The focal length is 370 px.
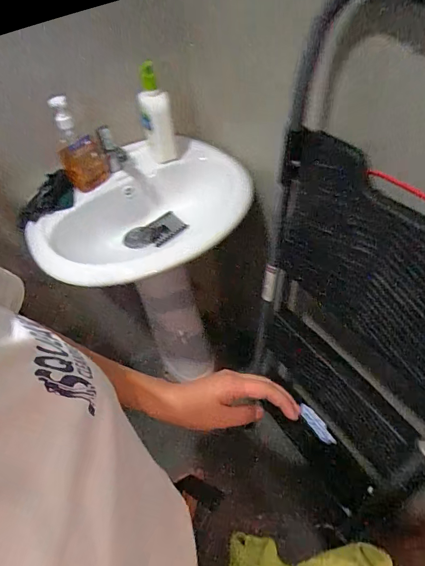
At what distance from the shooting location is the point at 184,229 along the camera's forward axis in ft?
2.873

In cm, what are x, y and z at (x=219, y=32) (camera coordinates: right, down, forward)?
(1.0, -33.4, 49.7)

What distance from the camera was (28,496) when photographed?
182 mm

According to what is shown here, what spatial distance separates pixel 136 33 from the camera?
2.186 feet

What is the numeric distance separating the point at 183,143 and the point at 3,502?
2.764ft

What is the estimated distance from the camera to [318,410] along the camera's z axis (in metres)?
0.912

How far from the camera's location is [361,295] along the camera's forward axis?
0.591 metres

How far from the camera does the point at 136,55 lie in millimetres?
715

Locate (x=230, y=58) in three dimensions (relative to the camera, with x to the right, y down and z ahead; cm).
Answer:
(2.6, -32.5, 53.9)

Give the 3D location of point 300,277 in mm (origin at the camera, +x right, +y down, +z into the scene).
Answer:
(171, -11, 729)

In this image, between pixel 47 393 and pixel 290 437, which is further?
pixel 290 437

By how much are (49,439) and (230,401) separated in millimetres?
222

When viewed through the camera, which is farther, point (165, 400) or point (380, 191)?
point (380, 191)

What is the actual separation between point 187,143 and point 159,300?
1.418ft

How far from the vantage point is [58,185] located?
0.836m

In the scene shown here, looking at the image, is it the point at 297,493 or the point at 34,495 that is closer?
the point at 34,495

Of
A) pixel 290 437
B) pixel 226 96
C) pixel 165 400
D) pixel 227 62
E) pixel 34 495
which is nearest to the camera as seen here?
pixel 34 495

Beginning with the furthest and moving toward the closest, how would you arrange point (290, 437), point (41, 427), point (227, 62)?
point (290, 437)
point (227, 62)
point (41, 427)

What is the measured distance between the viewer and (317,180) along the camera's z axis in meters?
0.585

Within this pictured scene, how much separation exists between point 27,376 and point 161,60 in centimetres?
73.9

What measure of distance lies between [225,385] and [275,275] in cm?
40.8

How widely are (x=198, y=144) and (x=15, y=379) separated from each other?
2.634 ft

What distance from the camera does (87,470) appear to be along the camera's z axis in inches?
8.69
